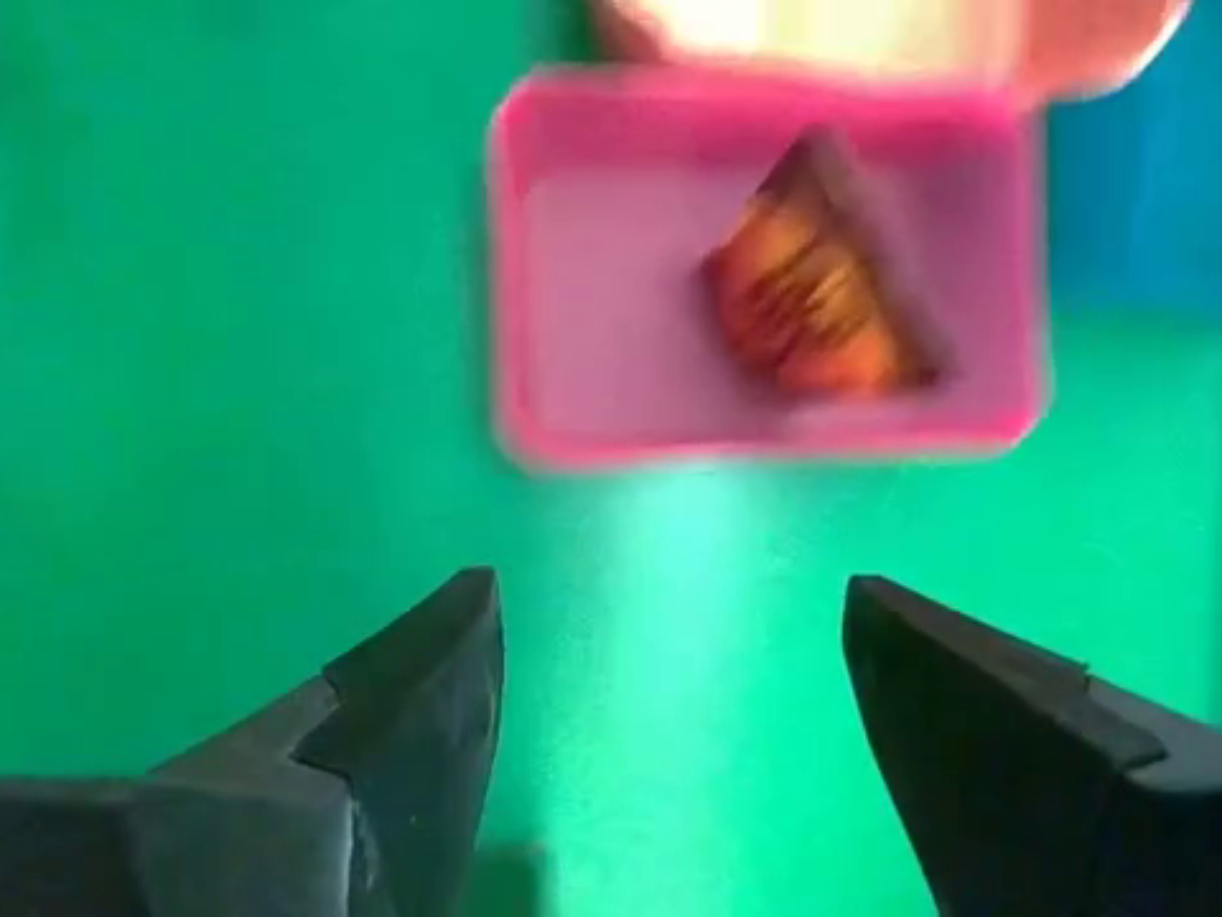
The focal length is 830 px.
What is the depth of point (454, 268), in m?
0.332
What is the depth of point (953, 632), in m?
0.086
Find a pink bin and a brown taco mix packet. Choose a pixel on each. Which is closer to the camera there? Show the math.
Pink bin: at (635, 151), depth ≈ 31.9 cm
Brown taco mix packet: at (828, 332), depth ≈ 27.1 cm
Compare the depths: 27.1 < 31.9
Closer to the camera: brown taco mix packet
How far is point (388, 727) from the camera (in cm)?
6.5
